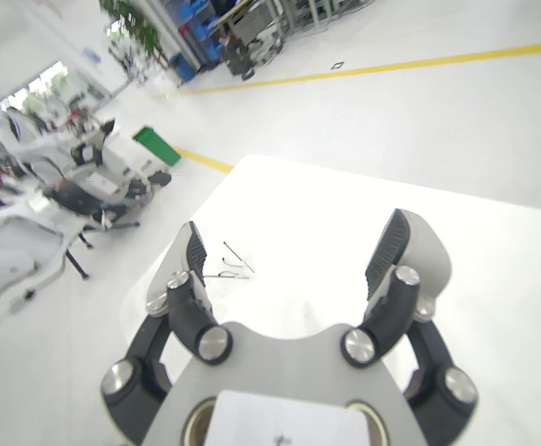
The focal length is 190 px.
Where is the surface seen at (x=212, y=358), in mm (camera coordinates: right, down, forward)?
(-15, 36, 57)

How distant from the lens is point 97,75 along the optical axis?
4.635 metres

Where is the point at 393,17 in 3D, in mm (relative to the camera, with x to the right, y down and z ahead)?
(1416, -2364, 1887)

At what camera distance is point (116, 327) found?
5.059 ft

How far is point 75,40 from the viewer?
4181 millimetres

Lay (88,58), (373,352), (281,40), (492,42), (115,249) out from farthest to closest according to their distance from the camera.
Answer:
(88,58) → (281,40) → (115,249) → (492,42) → (373,352)

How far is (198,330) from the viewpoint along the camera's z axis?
0.068 metres

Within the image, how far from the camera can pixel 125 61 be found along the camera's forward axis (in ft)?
14.980

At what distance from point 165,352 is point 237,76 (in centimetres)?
418.6

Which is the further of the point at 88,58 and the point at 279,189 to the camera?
the point at 88,58

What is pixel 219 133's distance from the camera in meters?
2.455

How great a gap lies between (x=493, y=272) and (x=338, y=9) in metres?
4.130

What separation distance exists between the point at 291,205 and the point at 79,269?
244.5 cm

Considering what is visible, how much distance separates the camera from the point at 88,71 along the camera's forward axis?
4535 mm

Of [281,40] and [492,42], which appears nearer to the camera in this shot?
[492,42]

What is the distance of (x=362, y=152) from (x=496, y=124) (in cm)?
68.5

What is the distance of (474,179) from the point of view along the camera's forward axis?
835mm

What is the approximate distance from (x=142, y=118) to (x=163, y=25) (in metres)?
1.890

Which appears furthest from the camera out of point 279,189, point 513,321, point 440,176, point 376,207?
point 440,176

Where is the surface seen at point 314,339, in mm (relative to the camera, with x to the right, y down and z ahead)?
(14, 35, 59)

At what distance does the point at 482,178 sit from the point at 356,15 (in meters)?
3.141

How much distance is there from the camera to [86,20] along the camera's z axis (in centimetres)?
410.4

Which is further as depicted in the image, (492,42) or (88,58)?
(88,58)
